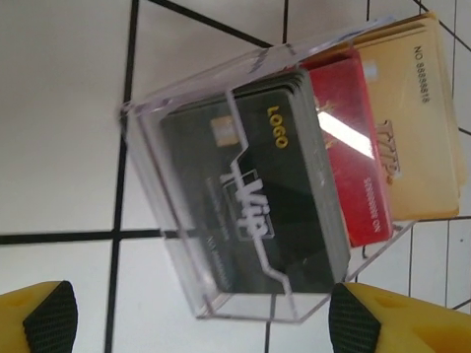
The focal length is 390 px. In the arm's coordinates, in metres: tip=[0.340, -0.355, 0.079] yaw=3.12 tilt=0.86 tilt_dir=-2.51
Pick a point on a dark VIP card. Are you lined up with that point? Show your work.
Dark VIP card: pixel (259, 197)
Spot straight below the gripper: (77, 253)
Error right in the picture ≈ 0.054 m
Error up in the picture ≈ 0.020 m
Picture right, in the arm's axes = (cos(yaw), sin(yaw)) = (cos(3.12), sin(3.12)) = (-1.000, 0.022)
Picture up, in the arm's axes = (-sin(yaw), cos(yaw)) = (-0.022, -1.000)
Move = error right · picture right + error up · picture up = 0.054 · (-1.000, 0.022) + 0.020 · (-0.022, -1.000) = (-0.054, -0.019) m
Target = tip + move = (0.340, -0.355) + (-0.054, -0.019) = (0.286, -0.374) m
Distance to move = √((-0.054)² + (-0.019)²) = 0.057 m
Lined up (within 0.02 m)? 0.057 ≥ 0.02, so no
